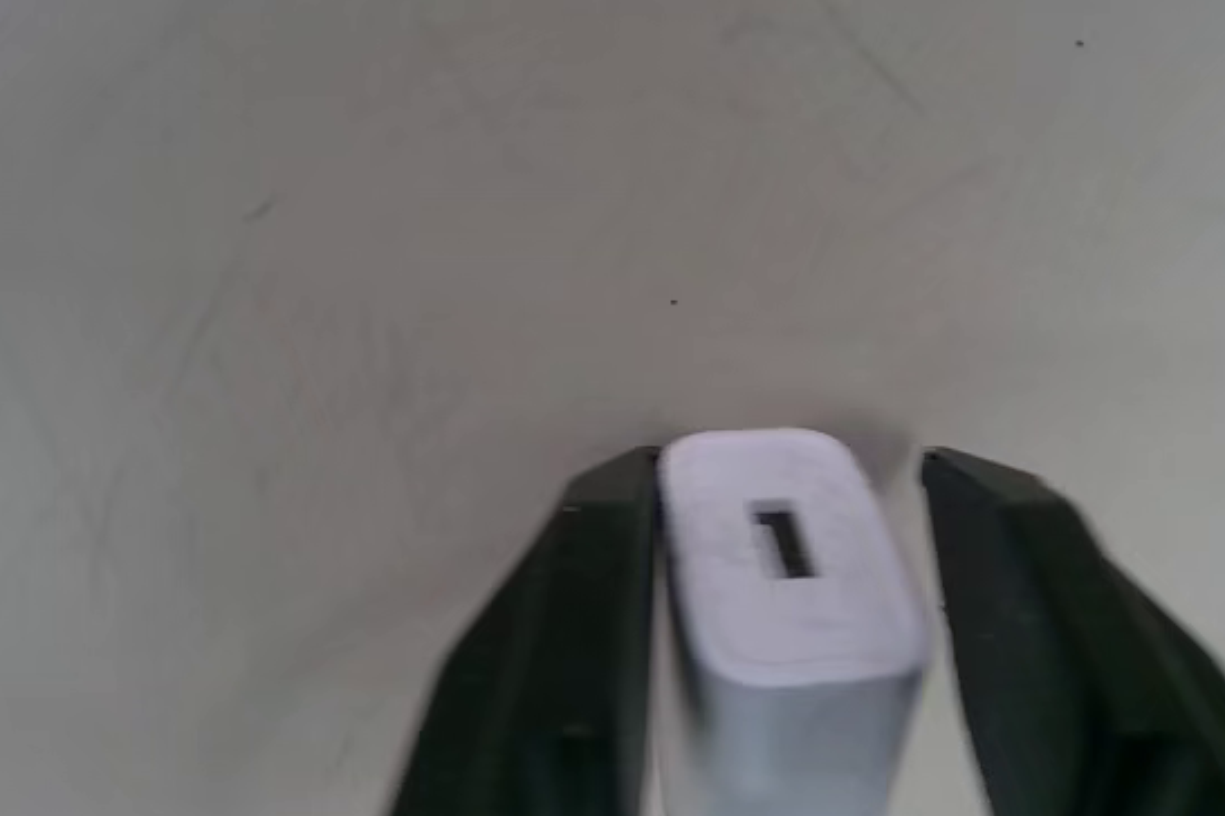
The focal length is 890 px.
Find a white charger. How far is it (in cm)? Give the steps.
Location: (804, 644)
Opposite edges: (680, 687), (918, 685)
Size in pixels = √((918 - 680)² + (687 - 685)²) = 238 px
Actual size ≈ 2.3 cm
Depth = focal length · actual size / size in pixels = 890 · 2.3 / 238 = 8.6 cm
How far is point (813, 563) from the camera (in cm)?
9.2
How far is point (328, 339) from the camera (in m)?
0.089
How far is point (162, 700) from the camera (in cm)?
11.4
